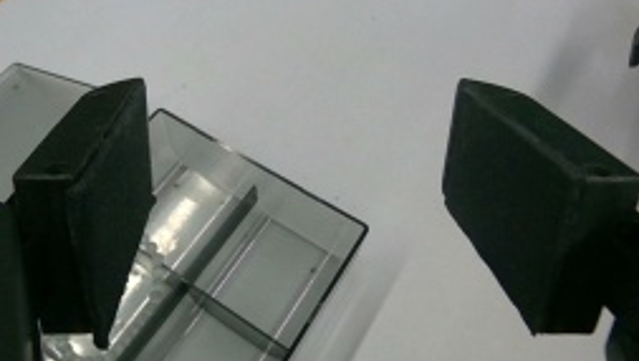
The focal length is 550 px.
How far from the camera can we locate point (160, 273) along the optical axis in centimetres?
26.8

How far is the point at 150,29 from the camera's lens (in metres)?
0.364

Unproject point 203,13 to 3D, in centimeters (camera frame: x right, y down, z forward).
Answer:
(-8.2, -11.8, 37.5)

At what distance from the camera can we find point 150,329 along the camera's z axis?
0.836ft

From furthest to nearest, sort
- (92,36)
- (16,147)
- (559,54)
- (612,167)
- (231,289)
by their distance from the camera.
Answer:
(559,54) → (92,36) → (16,147) → (231,289) → (612,167)

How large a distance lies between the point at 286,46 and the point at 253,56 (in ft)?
0.078

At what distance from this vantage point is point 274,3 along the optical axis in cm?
38.7

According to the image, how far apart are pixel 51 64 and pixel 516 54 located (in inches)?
12.21

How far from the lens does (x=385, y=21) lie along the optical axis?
1.265 feet

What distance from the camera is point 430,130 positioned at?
1.116ft

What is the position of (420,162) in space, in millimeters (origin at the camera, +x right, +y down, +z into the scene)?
(58, -11, 327)

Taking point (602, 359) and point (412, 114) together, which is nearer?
point (602, 359)

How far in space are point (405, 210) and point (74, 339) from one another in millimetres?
182

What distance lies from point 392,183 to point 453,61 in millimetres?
107

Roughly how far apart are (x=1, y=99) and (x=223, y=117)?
0.461 feet

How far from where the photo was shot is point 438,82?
0.360m

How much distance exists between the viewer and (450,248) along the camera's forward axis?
30.1 centimetres

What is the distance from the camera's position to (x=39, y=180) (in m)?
0.069

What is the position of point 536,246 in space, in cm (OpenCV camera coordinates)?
(3.2, 1.0, 8.7)

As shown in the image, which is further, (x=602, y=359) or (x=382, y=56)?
(x=382, y=56)

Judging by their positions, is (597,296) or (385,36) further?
(385,36)

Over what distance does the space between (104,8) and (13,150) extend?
0.127m

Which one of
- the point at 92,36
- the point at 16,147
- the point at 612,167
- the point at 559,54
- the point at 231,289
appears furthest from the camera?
the point at 559,54
